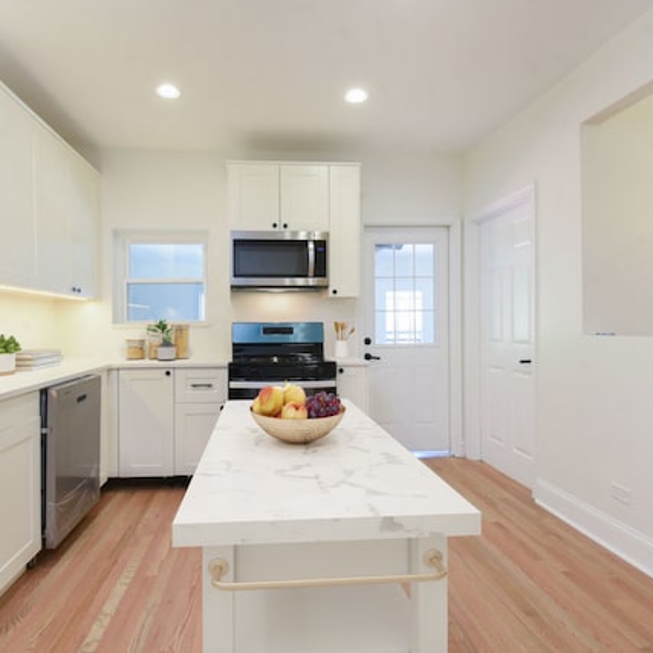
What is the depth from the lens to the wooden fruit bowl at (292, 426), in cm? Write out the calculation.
Opposite edges: (251, 417), (345, 412)
Actual size across the line of sight: about 23.6 cm
Size in the image = sqrt((345 - 251)^2 + (417 - 412)^2) = 94 px
Focal length: about 390 px
Depth = focal length * actual size / size in the image = 390 * 23.6 / 94 = 97.9 cm
